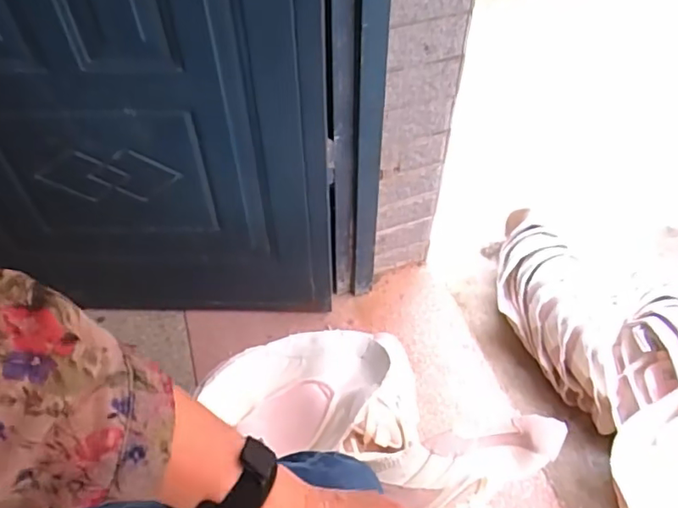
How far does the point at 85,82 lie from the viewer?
675mm

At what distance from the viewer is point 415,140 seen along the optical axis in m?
0.89

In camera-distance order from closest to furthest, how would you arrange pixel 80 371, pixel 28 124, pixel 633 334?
pixel 80 371, pixel 28 124, pixel 633 334

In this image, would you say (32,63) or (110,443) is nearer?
(110,443)

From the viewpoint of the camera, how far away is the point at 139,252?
3.012 feet

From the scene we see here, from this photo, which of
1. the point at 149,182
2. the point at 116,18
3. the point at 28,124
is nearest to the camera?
the point at 116,18

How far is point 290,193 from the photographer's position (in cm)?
85.0

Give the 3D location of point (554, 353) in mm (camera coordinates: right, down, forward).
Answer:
(365, 168, 946)

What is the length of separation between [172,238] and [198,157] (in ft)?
0.60

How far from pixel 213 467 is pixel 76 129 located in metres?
0.57

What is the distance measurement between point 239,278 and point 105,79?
40.7 centimetres

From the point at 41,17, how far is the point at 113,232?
1.167 ft

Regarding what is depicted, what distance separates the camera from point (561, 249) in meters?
1.02

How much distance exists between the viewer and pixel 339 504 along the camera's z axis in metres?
0.36

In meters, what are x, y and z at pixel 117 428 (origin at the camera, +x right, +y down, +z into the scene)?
(-0.117, 0.092, 0.295)

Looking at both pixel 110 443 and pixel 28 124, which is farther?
pixel 28 124

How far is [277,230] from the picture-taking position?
0.90m

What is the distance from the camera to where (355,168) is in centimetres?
86.3

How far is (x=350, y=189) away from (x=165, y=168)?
28.4 cm

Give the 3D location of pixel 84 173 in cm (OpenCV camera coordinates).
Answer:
(-36.1, -11.5, 79.4)

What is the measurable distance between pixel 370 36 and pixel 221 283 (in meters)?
0.49

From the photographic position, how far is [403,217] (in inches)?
40.61

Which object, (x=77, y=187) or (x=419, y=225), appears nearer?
(x=77, y=187)
